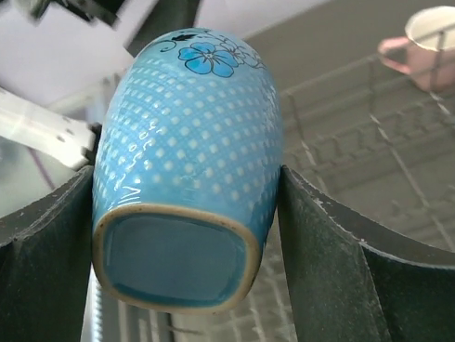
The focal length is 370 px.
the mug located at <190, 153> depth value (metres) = 0.107
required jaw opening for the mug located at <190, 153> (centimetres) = 6.1
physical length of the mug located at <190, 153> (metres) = 0.111
